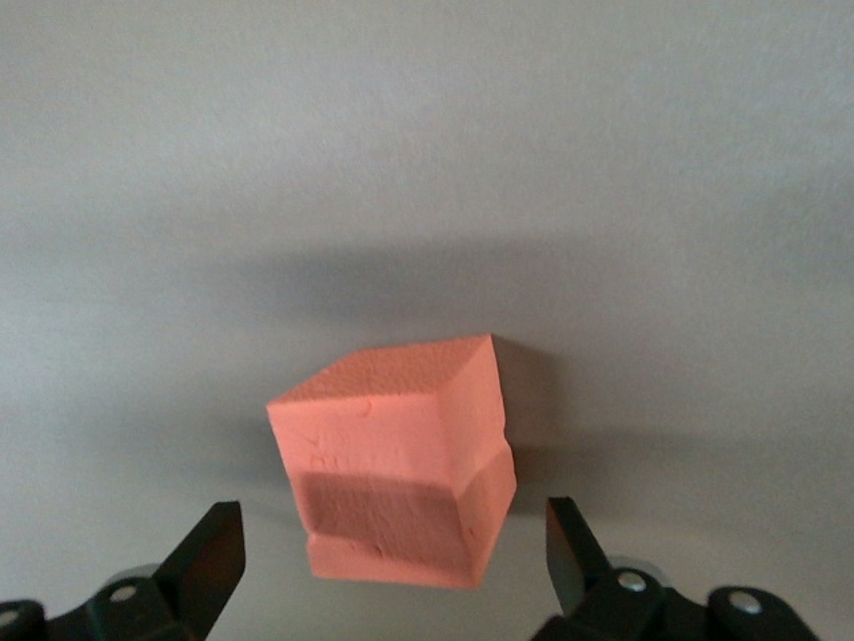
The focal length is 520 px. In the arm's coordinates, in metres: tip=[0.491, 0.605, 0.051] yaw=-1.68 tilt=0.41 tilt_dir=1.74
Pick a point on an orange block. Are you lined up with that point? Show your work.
Orange block: pixel (400, 461)
Where the gripper would land: (396, 510)
Error right in the image ≈ 0.009 m
Error up in the image ≈ 0.027 m
Image right, in the arm's axes = (cos(yaw), sin(yaw)) = (cos(-1.68), sin(-1.68)) = (-0.109, -0.994)
Image up, in the arm's axes = (-sin(yaw), cos(yaw)) = (0.994, -0.109)
Move = error right * image right + error up * image up = 0.009 * (-0.109, -0.994) + 0.027 * (0.994, -0.109) = (0.026, -0.012) m
New position = tip + move = (0.491, 0.605) + (0.026, -0.012) = (0.517, 0.593) m
Length of the move = sqrt(0.026^2 + (-0.012)^2) = 0.029 m
Lined up (within 0.02 m)? 0.029 >= 0.02, so no
